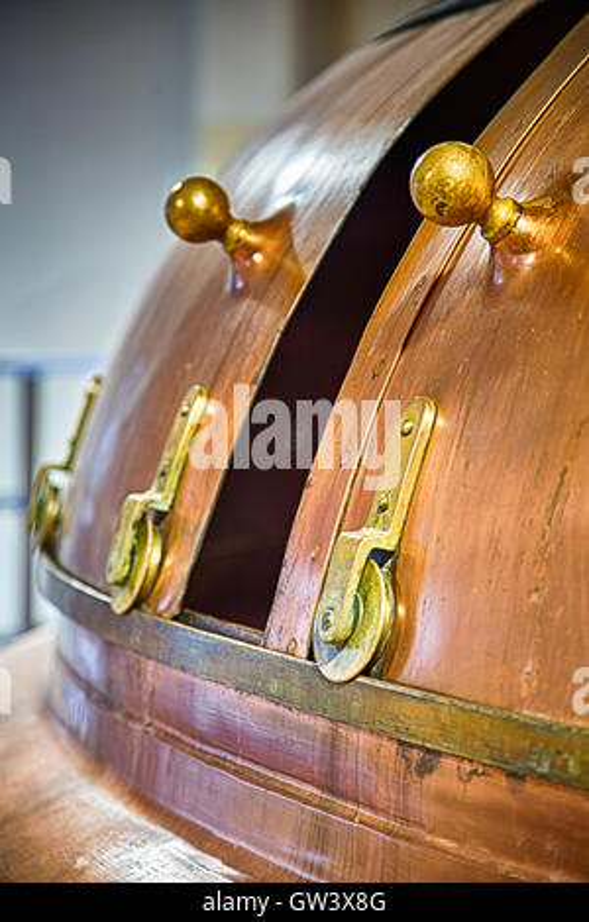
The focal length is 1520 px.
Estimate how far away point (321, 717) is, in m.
0.996
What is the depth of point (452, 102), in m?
1.348
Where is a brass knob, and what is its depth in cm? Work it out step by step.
Pixel: (462, 191)
Edge pixels: (419, 159), (513, 228)
Size in pixels = √((513 − 419)² + (228 − 159)²) = 117 px
Actual size ≈ 7.4 cm
Depth = focal length × actual size ÷ size in pixels = 1520 × 7.4 ÷ 117 = 96.1 cm
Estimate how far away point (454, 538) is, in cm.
95.4
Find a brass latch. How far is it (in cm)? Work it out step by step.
Pixel: (370, 563)
Edge pixels: (332, 681), (425, 397)
Size in pixels = √((425 − 332)² + (681 − 397)²) = 299 px
Actual size ≈ 19.1 cm
Depth = focal length × actual size ÷ size in pixels = 1520 × 19.1 ÷ 299 = 97.1 cm
